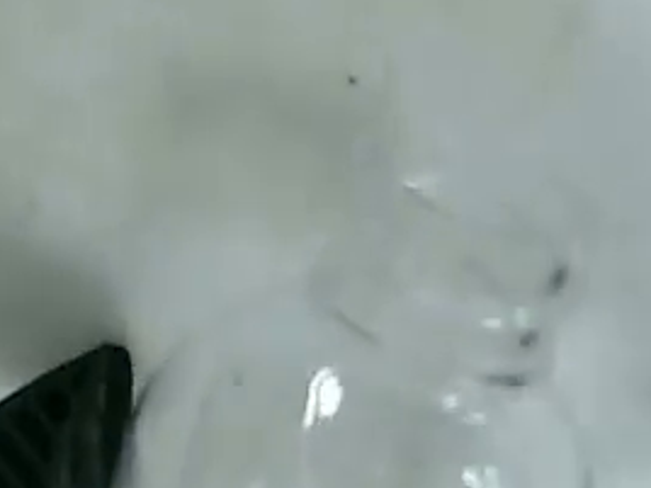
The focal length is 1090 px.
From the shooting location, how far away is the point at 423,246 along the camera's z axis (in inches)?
4.92

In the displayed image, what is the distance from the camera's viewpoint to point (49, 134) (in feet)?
0.383

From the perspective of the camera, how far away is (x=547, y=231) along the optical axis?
125 millimetres

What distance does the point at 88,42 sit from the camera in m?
0.113

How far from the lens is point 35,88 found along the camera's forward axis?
11.5 centimetres

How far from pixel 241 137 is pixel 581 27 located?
3.6 cm

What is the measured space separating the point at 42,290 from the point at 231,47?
0.119 ft

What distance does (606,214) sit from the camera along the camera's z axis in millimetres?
124

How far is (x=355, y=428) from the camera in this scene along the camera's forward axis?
0.446 ft

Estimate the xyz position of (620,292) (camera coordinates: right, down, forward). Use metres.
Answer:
(0.033, 0.006, 0.129)

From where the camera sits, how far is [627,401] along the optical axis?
5.31 inches

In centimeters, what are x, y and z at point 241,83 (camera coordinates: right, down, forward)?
(-0.9, -1.7, 11.6)

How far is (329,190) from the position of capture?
122mm

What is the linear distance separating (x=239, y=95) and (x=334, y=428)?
4.4 cm

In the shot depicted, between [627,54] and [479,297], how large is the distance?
0.031 meters

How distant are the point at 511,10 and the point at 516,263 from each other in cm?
2.9

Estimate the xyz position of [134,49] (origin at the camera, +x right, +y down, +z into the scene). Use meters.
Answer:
(-0.020, -0.020, 0.113)

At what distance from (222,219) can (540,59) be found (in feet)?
0.124
